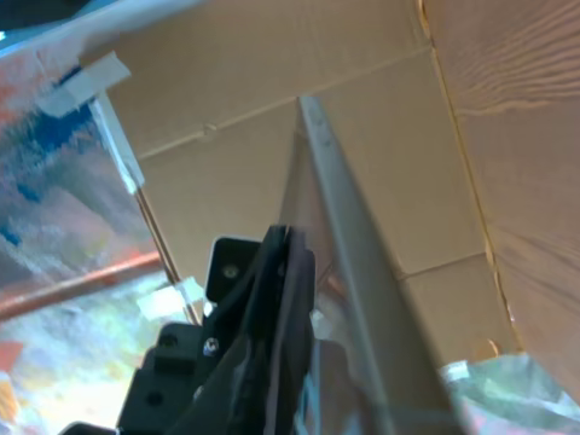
Depth reading at the spot at pixel (110, 235) (centimeters)? Answer in a sentence.

Along the camera's viewing axis, the spot at pixel (110, 235) is 78 cm out.

Which of the spot at pixel (265, 94) and the spot at pixel (85, 315) is at the front, depth-wise? Answer in a sentence.

Of the spot at pixel (265, 94) and the spot at pixel (85, 315), nearest the camera position is the spot at pixel (265, 94).

What's the depth of the spot at pixel (535, 48) in this frame (centimeters)? Answer in a sentence.

In camera coordinates, the spot at pixel (535, 48) has a depth of 39 cm.

Of the spot at pixel (543, 383) and the spot at pixel (160, 372), which one is farther from the camera? Answer in a sentence.

Given the spot at pixel (160, 372) and the spot at pixel (543, 383), the farther one from the lens is the spot at pixel (543, 383).

